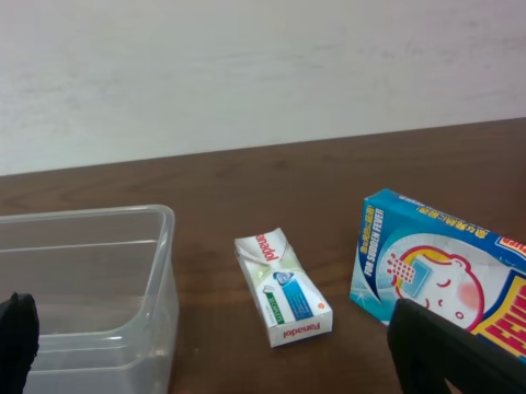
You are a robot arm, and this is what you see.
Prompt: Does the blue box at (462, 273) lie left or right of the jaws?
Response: right

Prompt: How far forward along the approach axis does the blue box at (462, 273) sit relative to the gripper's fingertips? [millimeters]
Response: 108 millimeters

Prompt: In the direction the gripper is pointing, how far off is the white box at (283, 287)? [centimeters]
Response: 16.0 centimeters

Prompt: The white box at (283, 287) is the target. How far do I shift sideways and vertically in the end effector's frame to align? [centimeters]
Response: 5.6 centimeters to the right; 11.6 centimeters down

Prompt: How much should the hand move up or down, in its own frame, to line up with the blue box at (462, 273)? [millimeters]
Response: 63 millimeters down

